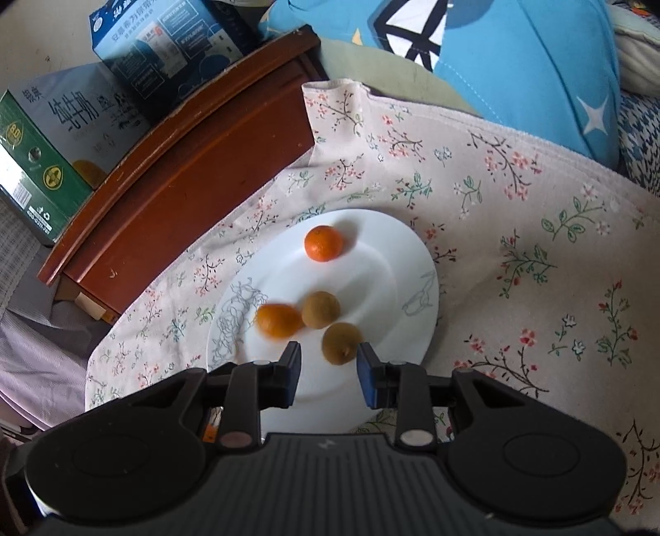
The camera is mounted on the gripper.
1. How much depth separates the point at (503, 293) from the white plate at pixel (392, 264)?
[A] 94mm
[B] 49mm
B
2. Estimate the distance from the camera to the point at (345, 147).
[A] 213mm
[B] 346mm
B
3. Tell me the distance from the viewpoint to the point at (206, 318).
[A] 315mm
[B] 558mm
A
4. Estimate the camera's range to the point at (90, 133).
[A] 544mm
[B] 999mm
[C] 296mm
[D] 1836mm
C
